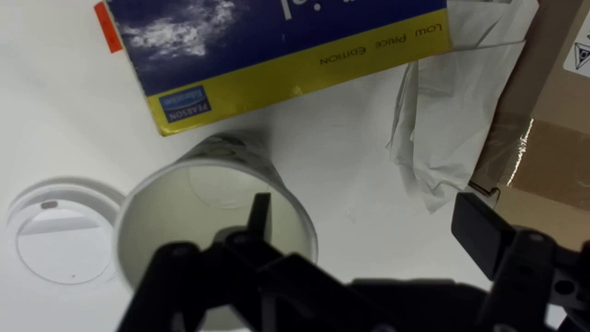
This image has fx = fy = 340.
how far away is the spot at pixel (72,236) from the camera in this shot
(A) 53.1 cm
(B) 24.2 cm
B
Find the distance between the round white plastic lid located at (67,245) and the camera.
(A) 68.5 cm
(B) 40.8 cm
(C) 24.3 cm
C
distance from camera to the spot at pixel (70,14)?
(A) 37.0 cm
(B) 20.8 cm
B
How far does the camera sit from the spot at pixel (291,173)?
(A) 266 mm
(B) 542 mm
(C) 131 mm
A
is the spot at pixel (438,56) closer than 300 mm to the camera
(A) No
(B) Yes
B
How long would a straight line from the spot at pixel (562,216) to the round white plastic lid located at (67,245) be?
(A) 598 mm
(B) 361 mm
B
